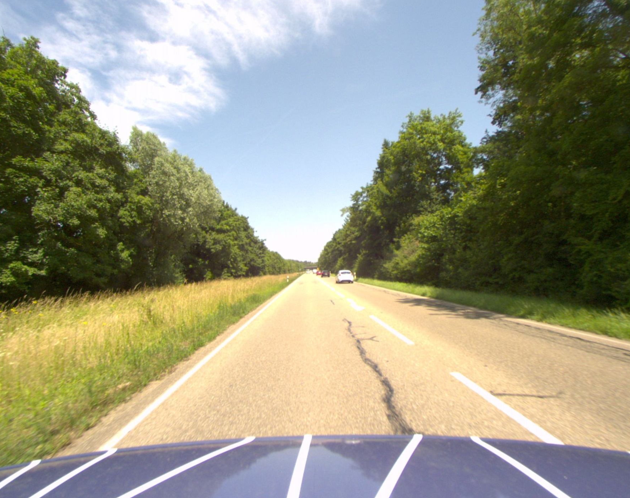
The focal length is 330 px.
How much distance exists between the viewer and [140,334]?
776 centimetres

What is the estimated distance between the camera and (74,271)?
1774 cm

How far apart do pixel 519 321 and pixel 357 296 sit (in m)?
10.2

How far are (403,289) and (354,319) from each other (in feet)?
38.4

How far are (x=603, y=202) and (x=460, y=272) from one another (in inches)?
387

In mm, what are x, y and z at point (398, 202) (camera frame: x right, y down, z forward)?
(9197, -5003, 36557)

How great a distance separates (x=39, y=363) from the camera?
4.99 metres

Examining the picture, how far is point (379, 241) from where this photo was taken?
161 ft

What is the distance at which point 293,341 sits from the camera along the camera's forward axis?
7510mm

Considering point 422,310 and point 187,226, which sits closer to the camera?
point 422,310

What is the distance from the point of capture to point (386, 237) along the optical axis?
4905 cm

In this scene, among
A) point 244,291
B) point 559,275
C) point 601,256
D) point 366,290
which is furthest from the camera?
point 366,290

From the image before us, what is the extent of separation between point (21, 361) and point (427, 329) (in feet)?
27.7

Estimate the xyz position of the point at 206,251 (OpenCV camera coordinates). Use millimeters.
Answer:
(-16662, 399, 49857)

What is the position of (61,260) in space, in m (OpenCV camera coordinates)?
(-13.79, 0.64, 17.40)

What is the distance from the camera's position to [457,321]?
9729mm

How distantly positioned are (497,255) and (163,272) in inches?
1135

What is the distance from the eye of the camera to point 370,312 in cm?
1219

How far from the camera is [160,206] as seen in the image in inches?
1127

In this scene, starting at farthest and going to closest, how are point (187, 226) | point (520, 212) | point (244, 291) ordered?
point (187, 226), point (244, 291), point (520, 212)

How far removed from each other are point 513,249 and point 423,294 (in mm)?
4837

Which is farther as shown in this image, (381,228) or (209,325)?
(381,228)

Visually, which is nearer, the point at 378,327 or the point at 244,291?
the point at 378,327
